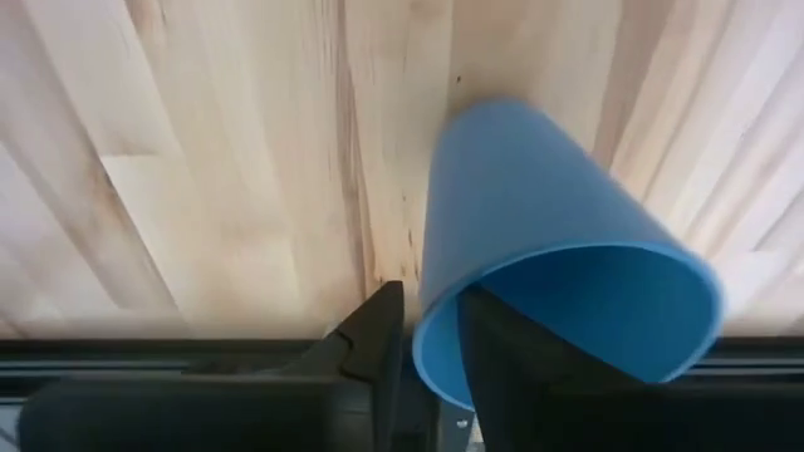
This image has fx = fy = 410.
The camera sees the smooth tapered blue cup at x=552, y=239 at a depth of 9.5 centimeters.
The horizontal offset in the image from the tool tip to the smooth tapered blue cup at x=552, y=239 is 2.5 centimeters right.
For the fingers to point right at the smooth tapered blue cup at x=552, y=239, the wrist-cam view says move up.
